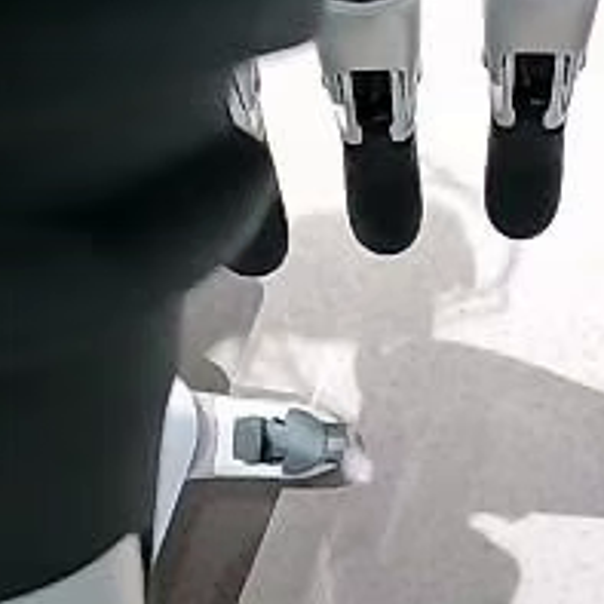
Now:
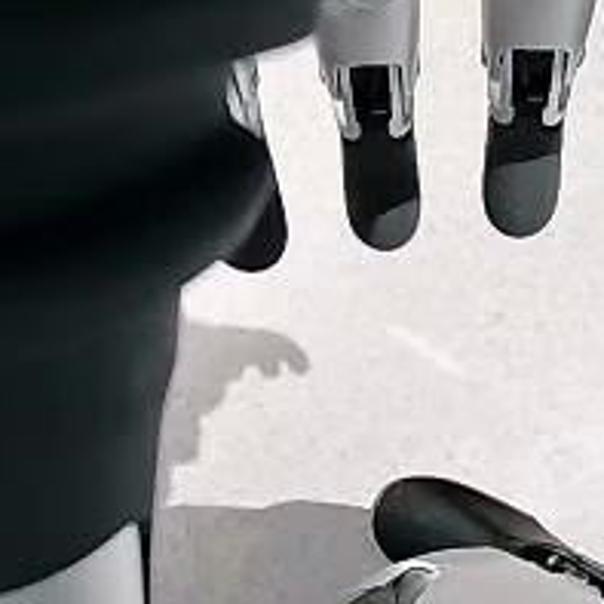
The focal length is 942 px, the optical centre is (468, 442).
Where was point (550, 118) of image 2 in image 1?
on the gripper
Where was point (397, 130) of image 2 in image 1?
on the gripper
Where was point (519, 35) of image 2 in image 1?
on the gripper
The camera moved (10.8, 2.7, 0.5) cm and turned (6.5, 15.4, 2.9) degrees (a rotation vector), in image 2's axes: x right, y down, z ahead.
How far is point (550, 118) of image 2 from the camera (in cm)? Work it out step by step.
In image 1: it moves with the camera, so can't triangulate
Depth by eye ~ 14.8 cm
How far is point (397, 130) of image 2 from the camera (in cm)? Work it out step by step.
In image 1: it moves with the camera, so can't triangulate
Depth by eye ~ 14.7 cm
